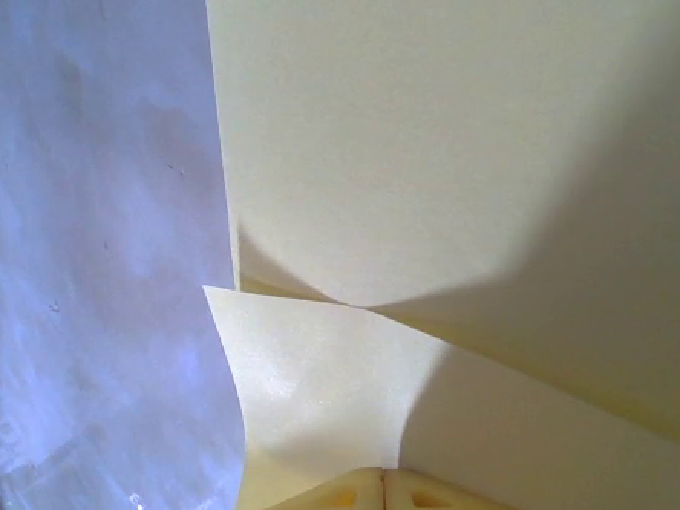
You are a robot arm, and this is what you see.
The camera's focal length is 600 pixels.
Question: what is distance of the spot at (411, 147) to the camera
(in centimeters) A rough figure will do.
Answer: I'd estimate 7 centimeters.

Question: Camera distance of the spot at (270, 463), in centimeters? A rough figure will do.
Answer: Depth: 11 centimeters.

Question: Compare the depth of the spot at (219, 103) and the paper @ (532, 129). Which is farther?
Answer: The spot at (219, 103) lies farther out.

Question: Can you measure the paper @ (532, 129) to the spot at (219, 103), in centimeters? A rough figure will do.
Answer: ~5 centimeters

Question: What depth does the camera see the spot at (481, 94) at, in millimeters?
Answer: I'd estimate 65 millimeters.

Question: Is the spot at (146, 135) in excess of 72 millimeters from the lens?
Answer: yes

